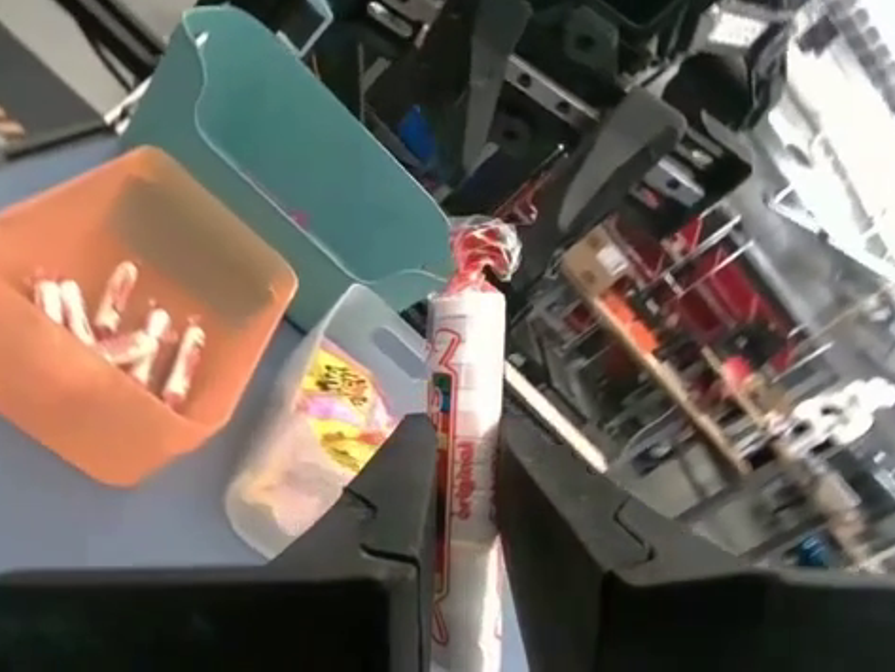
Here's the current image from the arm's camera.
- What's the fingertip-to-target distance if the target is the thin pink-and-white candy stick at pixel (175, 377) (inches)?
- 10.9 in.
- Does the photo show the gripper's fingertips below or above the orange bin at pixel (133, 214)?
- Below.
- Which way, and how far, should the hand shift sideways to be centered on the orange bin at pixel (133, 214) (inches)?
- Left: 7.3 in.
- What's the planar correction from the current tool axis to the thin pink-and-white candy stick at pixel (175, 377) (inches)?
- Left: 5.6 in / down: 3.5 in.
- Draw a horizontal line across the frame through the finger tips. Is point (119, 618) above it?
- No.
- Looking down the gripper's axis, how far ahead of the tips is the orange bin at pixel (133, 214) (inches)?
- 11.5 in.
